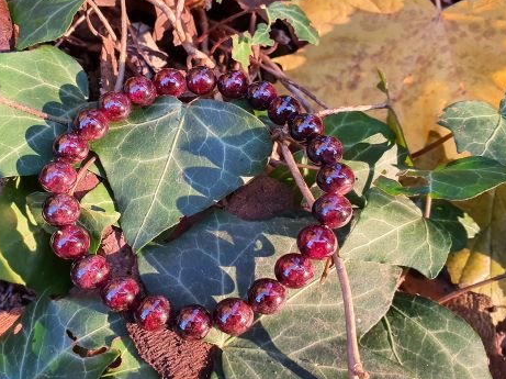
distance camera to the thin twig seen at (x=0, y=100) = 22.1 cm.
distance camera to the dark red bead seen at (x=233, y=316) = 21.2 cm.
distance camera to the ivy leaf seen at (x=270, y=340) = 21.7 cm.
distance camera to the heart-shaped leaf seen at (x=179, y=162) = 22.2 cm.
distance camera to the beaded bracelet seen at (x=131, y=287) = 21.6 cm.
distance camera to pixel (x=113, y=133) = 22.6 cm.
